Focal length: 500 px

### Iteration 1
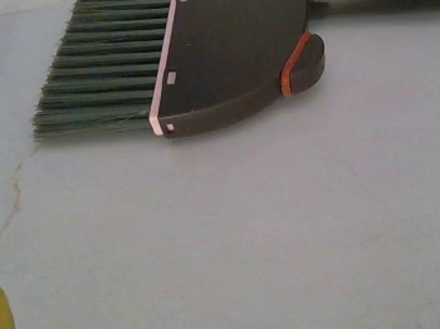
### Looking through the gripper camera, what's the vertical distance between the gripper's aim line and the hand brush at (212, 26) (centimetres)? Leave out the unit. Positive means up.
1.7

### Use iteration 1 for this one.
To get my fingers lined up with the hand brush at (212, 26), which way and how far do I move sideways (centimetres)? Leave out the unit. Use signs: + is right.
-1.9


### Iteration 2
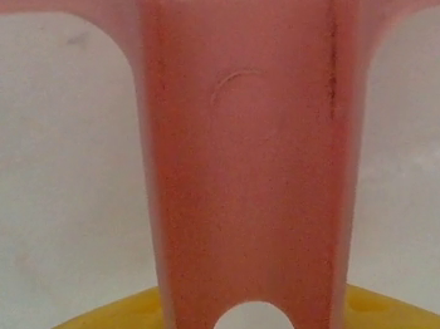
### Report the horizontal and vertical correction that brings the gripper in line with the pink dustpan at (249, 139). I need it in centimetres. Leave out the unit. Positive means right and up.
-0.1, 4.3


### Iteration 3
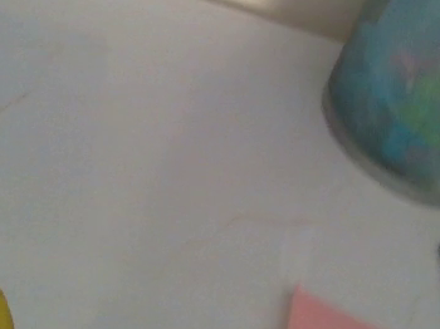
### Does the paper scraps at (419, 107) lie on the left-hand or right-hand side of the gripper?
right

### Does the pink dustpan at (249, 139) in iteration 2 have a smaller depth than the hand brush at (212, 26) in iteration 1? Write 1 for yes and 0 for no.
1

